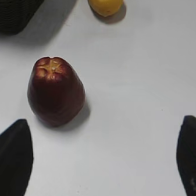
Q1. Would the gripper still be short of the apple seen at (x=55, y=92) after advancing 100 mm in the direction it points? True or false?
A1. true

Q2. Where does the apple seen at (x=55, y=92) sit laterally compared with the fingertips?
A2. left 5.6 cm

